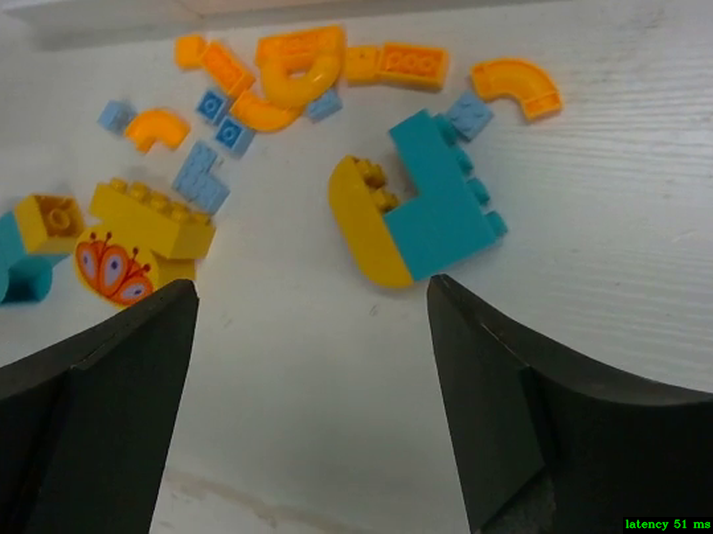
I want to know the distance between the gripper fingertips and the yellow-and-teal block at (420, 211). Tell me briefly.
From the fingertips, the distance to the yellow-and-teal block at (420, 211) comes to 8.4 centimetres.
